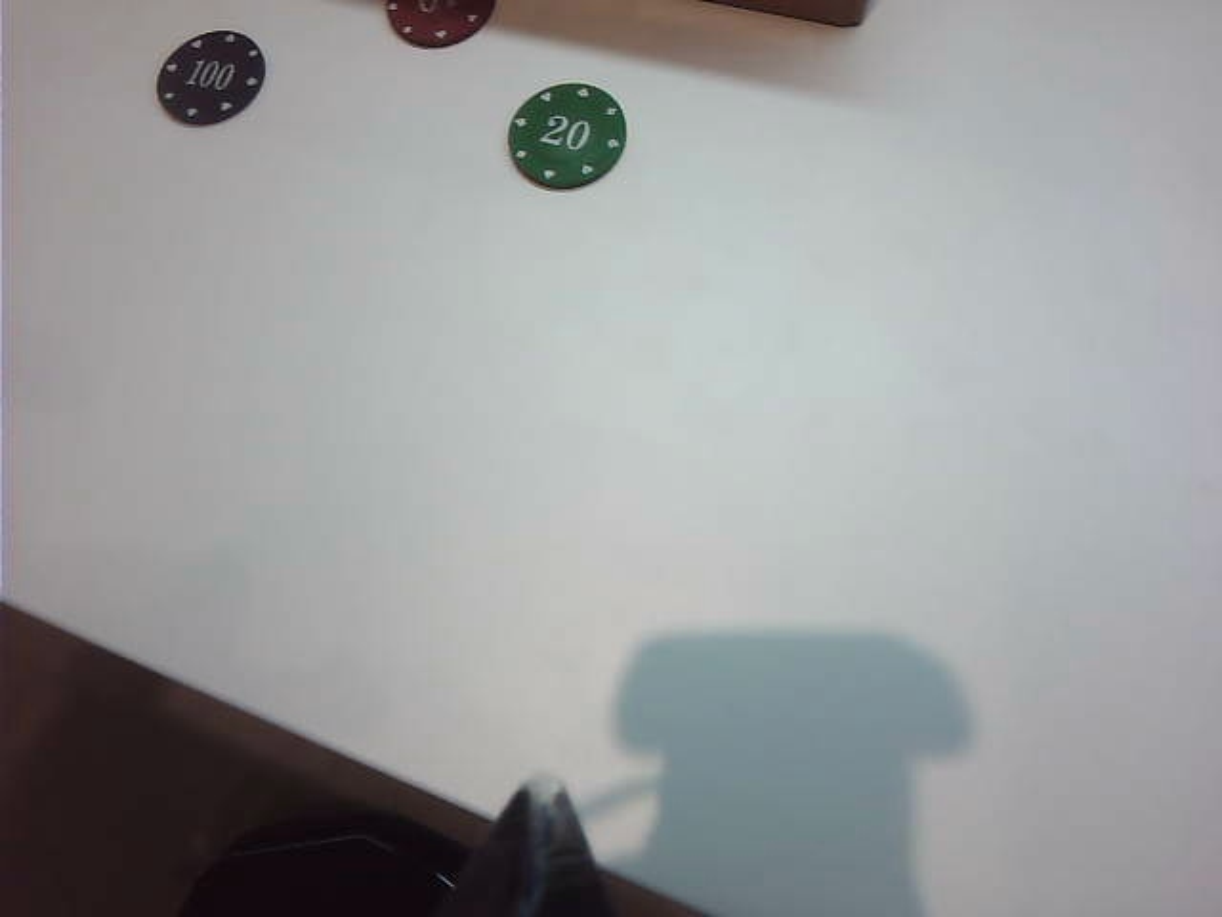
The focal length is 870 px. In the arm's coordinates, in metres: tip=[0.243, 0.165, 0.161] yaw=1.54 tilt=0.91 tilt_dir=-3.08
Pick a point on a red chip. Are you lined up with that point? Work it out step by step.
Red chip: pixel (430, 29)
Going straight down, the gripper lands at: (646, 787)
Error right in the picture ≈ -0.078 m
Error up in the picture ≈ 0.244 m
Picture right, in the arm's axes = (cos(yaw), sin(yaw)) = (cos(1.54), sin(1.54)) = (0.031, 1.000)
Picture up, in the arm's axes = (-sin(yaw), cos(yaw)) = (-1.000, 0.031)
Move = error right · picture right + error up · picture up = -0.078 · (0.031, 1.000) + 0.244 · (-1.000, 0.031) = (-0.246, -0.070) m
New position = tip + move = (0.243, 0.165) + (-0.246, -0.070) = (-0.003, 0.095) m
Length of the move = √((-0.246)² + (-0.070)²) = 0.256 m
Lined up (within 0.02 m)? 0.256 ≥ 0.02, so no
